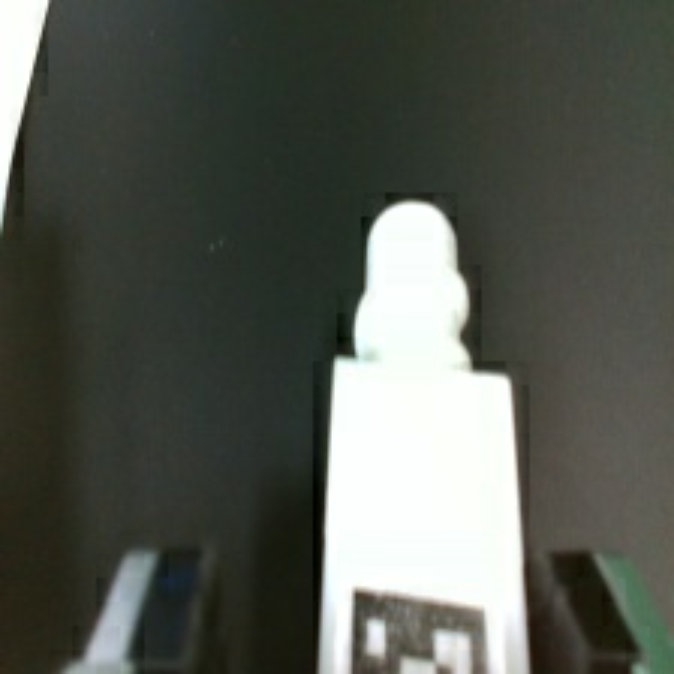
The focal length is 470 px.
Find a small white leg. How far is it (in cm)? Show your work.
Pixel: (416, 482)
Opposite edges: (329, 437), (516, 437)
Size in pixels = 516 - 329 = 187 px
Actual size ≈ 3.0 cm
Distance = focal length · actual size / size in pixels = 470 · 3.0 / 187 = 7.5 cm
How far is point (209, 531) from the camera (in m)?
0.104
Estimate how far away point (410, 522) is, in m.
0.071
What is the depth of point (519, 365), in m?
0.116
